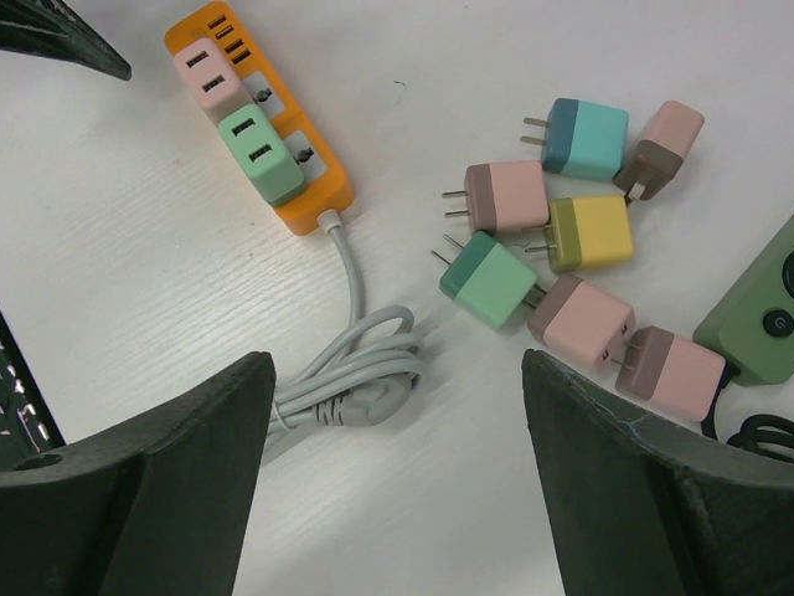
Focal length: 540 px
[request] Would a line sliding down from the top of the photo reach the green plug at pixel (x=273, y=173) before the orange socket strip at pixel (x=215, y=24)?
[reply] No.
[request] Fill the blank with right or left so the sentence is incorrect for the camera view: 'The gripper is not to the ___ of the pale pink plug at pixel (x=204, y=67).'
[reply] Right.
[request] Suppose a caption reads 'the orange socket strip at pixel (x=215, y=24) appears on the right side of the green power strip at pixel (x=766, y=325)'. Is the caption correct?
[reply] No.
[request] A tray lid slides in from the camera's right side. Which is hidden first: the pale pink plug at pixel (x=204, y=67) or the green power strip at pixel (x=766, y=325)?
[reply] The green power strip.
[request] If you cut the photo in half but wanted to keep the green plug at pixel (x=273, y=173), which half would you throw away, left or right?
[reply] Right.
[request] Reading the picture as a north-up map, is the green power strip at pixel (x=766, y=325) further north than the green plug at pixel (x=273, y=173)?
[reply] No.
